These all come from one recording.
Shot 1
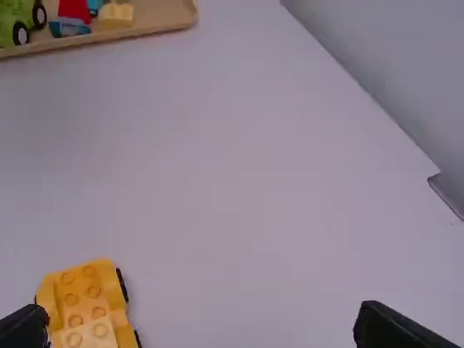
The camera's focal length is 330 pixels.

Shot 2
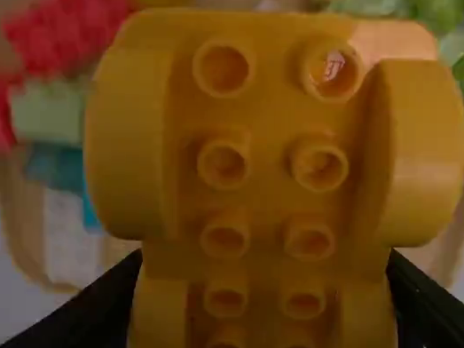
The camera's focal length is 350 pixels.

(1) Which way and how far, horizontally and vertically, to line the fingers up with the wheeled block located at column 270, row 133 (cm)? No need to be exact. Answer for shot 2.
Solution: right by 0 centimeters; up by 5 centimeters
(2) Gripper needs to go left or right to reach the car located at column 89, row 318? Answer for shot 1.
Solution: left
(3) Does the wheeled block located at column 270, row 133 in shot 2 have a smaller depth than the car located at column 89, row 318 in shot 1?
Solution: yep
